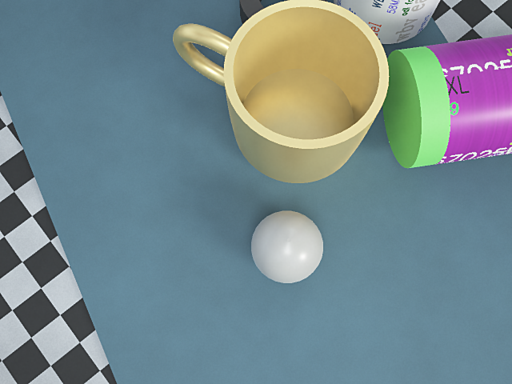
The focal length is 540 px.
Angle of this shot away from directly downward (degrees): 15
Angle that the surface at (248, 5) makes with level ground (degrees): 0
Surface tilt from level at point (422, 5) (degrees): 90
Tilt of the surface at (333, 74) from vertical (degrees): 4
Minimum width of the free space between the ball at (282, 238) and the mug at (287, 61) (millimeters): 21
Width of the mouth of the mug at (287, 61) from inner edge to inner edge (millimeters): 74
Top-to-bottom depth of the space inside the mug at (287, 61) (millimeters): 64
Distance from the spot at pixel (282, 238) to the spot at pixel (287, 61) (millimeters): 119
